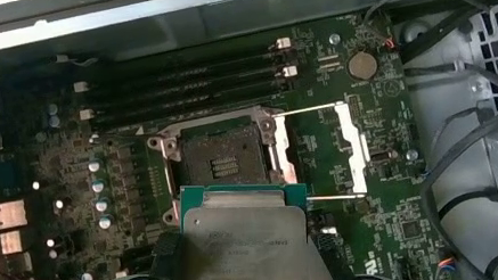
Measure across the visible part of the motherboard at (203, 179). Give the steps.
Real span ~ 28.4 cm
Edges: (20, 201), (422, 153)
Apparent span = sqrt((422 - 20)**2 + (201 - 153)**2) = 405 px
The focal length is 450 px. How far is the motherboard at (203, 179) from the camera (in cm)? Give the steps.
Distance from the camera = focal length * real span / apparent span = 450 * 28.4 / 405 = 31.6 cm
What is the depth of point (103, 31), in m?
0.258
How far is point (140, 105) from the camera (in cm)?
33.3
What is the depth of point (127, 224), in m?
0.327
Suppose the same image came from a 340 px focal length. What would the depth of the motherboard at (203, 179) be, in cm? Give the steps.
Distance from the camera = focal length * real span / apparent span = 340 * 28.4 / 405 = 23.8 cm
